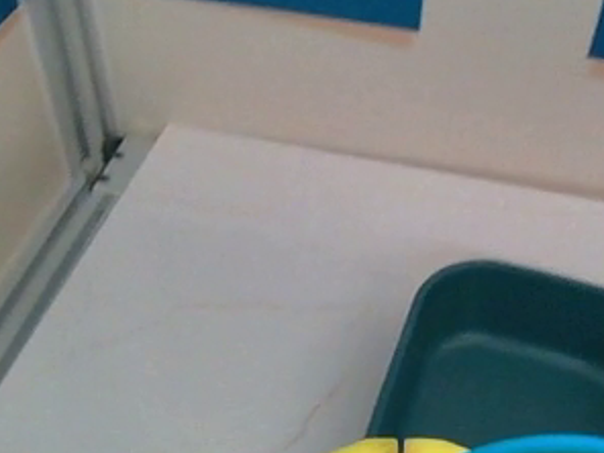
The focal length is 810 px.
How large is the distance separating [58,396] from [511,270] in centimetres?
29.2

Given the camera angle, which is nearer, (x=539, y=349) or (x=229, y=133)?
(x=539, y=349)

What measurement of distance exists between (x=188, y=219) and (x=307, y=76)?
14.4 centimetres

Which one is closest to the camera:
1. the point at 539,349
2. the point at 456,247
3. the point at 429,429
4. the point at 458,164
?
the point at 429,429

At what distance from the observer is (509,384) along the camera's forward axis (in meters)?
0.515

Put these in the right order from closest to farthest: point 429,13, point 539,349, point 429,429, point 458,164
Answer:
point 429,429 → point 539,349 → point 429,13 → point 458,164

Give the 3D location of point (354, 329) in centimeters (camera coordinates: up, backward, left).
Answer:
(-7.0, -55.0, -3.6)

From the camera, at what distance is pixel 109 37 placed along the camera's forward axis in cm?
65.4

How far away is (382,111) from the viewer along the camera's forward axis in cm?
63.7

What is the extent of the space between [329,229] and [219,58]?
163 millimetres

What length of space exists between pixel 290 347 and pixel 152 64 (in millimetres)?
269

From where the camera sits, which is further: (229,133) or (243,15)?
(229,133)

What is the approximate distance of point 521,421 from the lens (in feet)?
1.628

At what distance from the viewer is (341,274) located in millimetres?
584

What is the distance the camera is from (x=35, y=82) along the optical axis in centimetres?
63.7

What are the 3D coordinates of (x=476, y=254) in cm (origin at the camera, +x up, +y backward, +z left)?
(-2.1, -59.6, -13.2)

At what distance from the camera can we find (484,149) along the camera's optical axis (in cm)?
63.8

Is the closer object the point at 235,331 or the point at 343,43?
the point at 235,331

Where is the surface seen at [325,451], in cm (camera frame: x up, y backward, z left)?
(-13.4, -48.8, -1.5)

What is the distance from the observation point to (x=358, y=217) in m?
0.625

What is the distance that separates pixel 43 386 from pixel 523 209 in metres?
0.370

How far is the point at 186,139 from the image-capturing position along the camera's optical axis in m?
0.689

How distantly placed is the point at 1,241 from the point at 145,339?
6.42 inches
